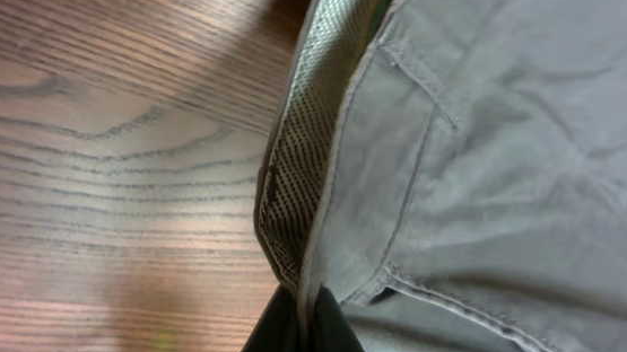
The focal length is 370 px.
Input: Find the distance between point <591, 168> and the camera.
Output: 0.237 m.
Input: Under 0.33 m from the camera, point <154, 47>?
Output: Yes.
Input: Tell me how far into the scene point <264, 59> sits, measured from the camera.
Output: 0.160 m.
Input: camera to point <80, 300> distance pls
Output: 0.193 m.
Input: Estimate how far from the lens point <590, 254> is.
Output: 0.246 m.
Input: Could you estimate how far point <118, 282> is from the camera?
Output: 0.194 m.
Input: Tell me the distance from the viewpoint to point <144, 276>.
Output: 0.198 m.
